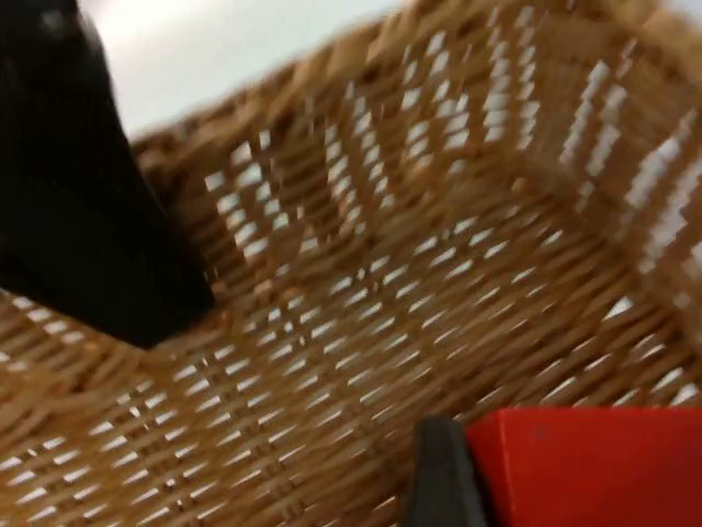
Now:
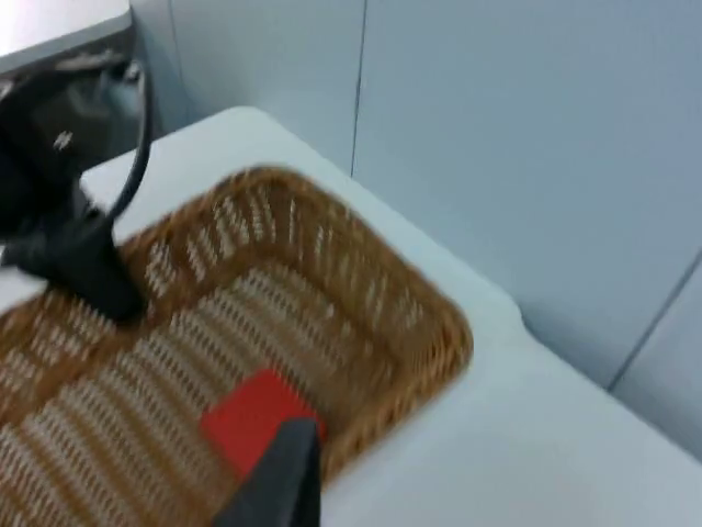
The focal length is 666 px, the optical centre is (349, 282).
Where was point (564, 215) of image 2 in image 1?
out of view
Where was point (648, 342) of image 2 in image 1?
out of view
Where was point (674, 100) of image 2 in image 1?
out of view
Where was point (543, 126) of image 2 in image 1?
out of view
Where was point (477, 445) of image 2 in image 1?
out of view
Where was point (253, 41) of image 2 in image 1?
out of view
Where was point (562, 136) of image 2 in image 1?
out of view
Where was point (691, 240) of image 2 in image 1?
out of view
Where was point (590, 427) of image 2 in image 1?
out of view
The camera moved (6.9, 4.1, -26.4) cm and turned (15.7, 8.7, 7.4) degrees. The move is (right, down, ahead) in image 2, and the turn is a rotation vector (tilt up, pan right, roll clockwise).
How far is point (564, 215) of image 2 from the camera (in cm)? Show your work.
In image 1: out of view, so can't triangulate
Depth ≈ 63.8 cm
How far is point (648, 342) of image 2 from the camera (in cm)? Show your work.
In image 1: out of view, so can't triangulate
Depth ≈ 64.5 cm
